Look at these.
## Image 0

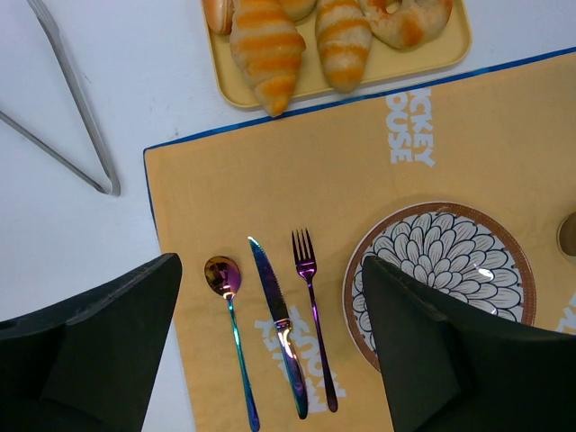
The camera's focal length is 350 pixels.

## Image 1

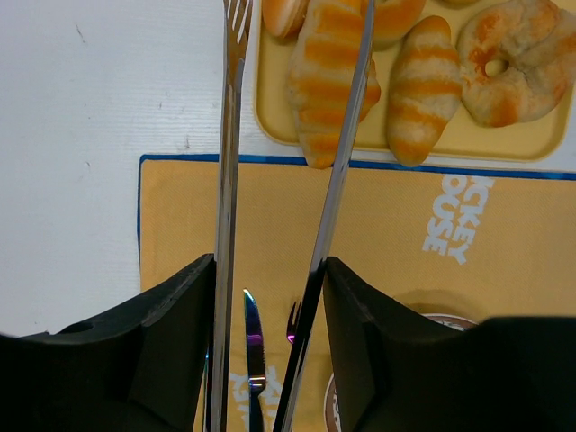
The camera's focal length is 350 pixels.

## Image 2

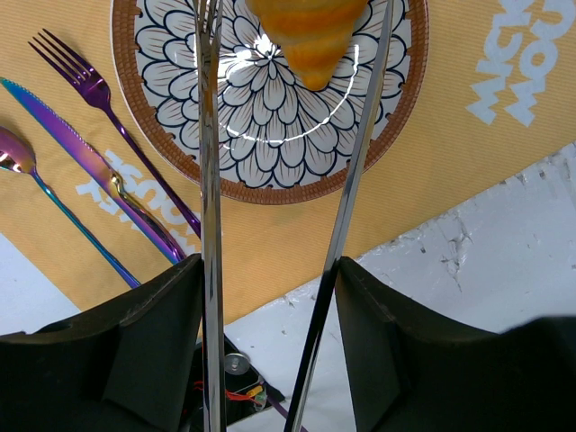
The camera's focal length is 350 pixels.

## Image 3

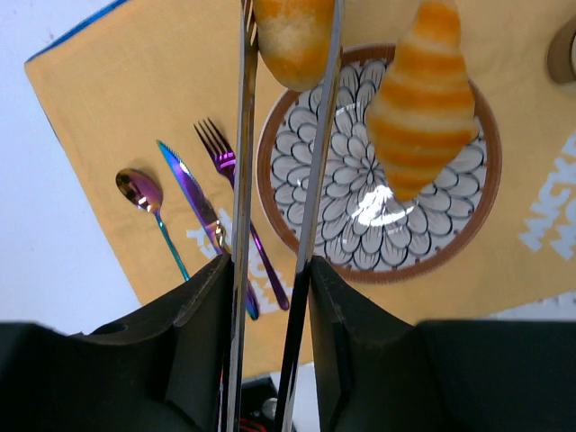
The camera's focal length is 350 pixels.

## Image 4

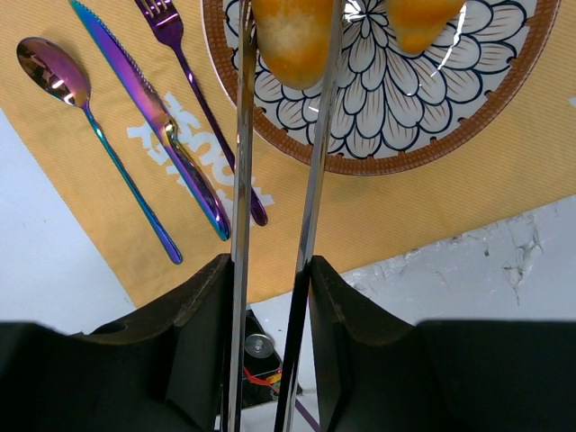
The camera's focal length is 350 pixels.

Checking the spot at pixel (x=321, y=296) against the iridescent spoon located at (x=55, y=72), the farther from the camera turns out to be the iridescent spoon located at (x=55, y=72).
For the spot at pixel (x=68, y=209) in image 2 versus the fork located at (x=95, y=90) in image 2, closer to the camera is the fork located at (x=95, y=90) in image 2.
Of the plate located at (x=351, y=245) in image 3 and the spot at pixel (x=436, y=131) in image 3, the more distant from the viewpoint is the plate located at (x=351, y=245) in image 3.
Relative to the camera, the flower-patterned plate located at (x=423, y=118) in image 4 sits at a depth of 24.0 cm.
